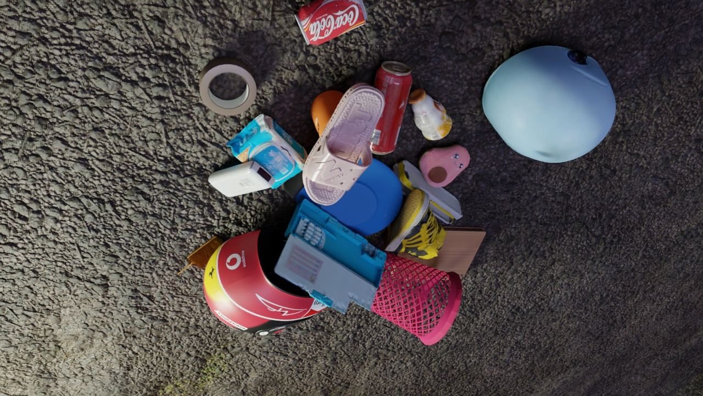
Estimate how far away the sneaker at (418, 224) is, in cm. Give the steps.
Edge pixels: (425, 192), (411, 255)
Actual span across the view ≈ 13.8 cm
Span in the image = √((425 - 411)² + (255 - 192)²) = 65 px
Focal length ≈ 500 px
Depth = focal length · actual span / span in the image = 500 · 13.8 / 65 = 106.2 cm
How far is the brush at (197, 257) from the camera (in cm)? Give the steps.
Edge pixels: (176, 274), (222, 240)
Actual span across the view ≈ 12.3 cm
Span in the image = √((222 - 176)² + (274 - 240)²) = 57 px
Depth = focal length · actual span / span in the image = 500 · 12.3 / 57 = 107.9 cm
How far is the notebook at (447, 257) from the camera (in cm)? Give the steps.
Edge pixels: (397, 254), (476, 253)
Actual span across the view ≈ 19.9 cm
Span in the image = √((476 - 397)² + (254 - 253)²) = 79 px
Depth = focal length · actual span / span in the image = 500 · 19.9 / 79 = 125.9 cm
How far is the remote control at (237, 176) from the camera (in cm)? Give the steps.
Edge pixels: (212, 186), (268, 172)
Actual span across the view ≈ 10.8 cm
Span in the image = √((268 - 212)² + (186 - 172)²) = 58 px
Depth = focal length · actual span / span in the image = 500 · 10.8 / 58 = 93.1 cm
